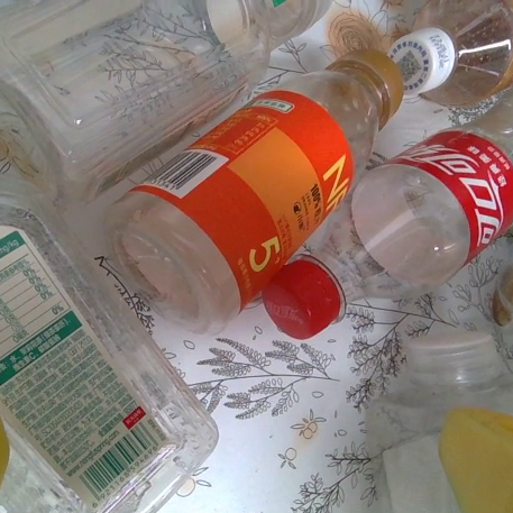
**Do you see an orange-labelled bottle anywhere? Format: JSON**
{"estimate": true}

